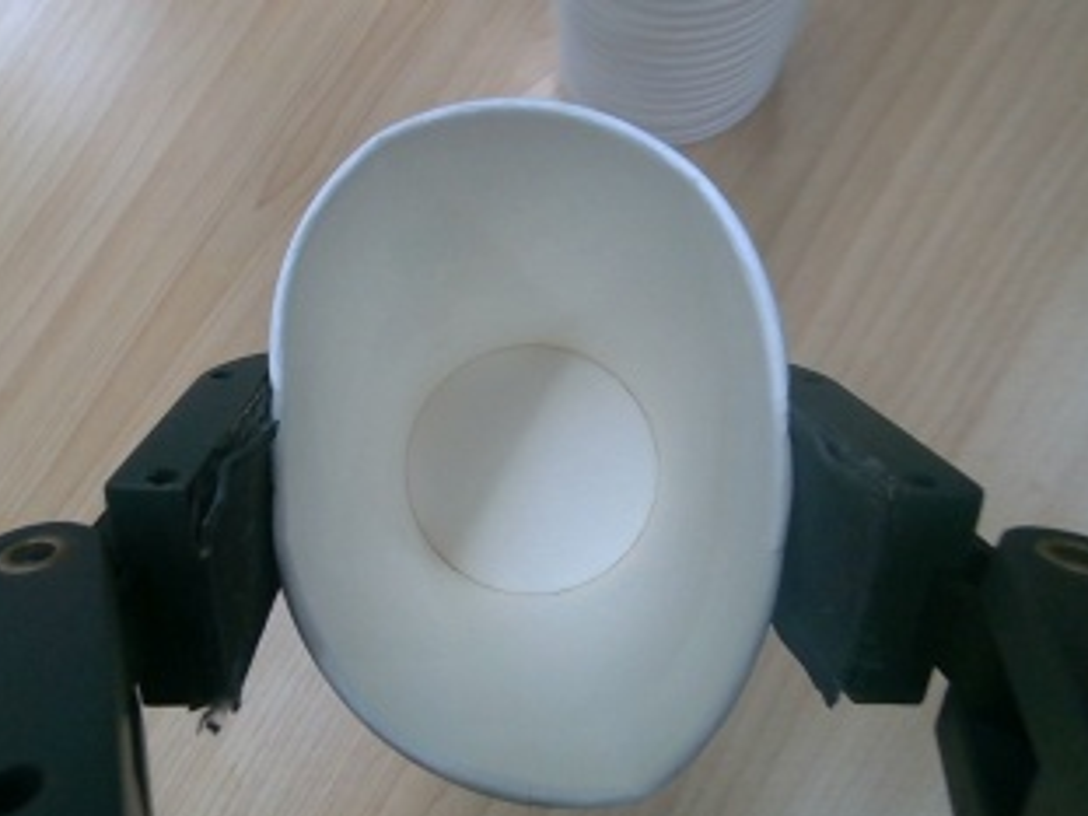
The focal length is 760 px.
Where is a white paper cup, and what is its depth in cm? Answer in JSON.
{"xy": [669, 61], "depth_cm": 20.4}
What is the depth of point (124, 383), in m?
0.266
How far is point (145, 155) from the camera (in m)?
0.280
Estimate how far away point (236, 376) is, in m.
0.097
